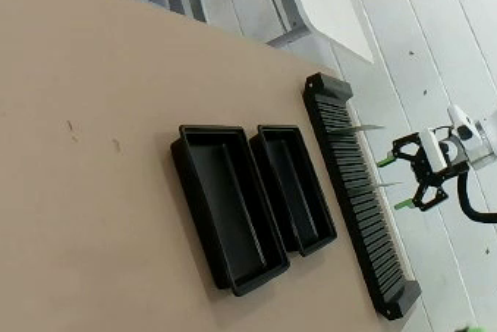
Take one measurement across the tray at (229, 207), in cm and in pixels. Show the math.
Physical span ≈ 19.0 cm
Opposite edges: (202, 127), (257, 287)
Apparent span = √((257 - 202)² + (287 - 127)²) = 169 px
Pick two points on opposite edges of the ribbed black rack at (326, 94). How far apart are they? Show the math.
Physical span ≈ 47.7 cm
Opposite edges: (320, 74), (402, 314)
Apparent span = √((402 - 320)² + (314 - 74)²) = 254 px
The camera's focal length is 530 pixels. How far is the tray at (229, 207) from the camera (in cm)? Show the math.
Depth = focal length × physical span / apparent span = 530 × 19.0 / 169 = 59.6 cm
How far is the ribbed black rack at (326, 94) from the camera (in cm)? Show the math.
Depth = focal length × physical span / apparent span = 530 × 47.7 / 254 = 99.5 cm
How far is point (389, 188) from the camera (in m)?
2.194
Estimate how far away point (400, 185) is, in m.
2.180
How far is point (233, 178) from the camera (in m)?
0.659
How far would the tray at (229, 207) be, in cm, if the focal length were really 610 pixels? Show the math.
Depth = focal length × physical span / apparent span = 610 × 19.0 / 169 = 68.6 cm
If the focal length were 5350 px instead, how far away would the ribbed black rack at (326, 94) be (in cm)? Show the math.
Depth = focal length × physical span / apparent span = 5350 × 47.7 / 254 = 1004.7 cm
